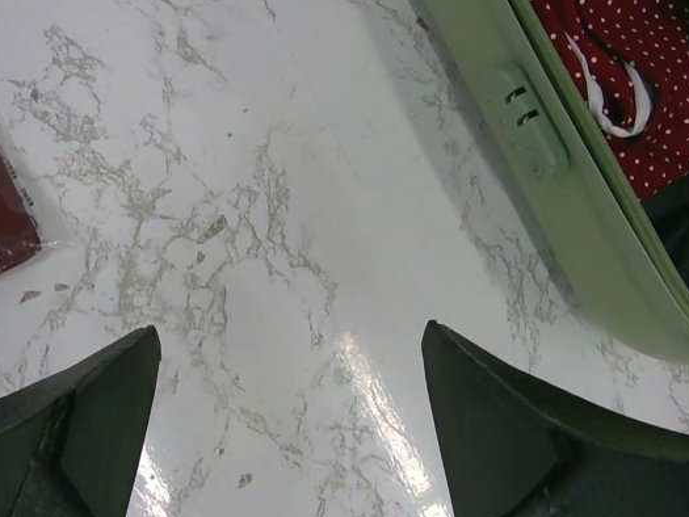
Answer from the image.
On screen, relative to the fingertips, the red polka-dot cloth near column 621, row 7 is higher.
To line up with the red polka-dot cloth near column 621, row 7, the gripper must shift right.
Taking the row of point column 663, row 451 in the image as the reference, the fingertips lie above it.
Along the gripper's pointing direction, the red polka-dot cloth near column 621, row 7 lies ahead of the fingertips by 260 mm.
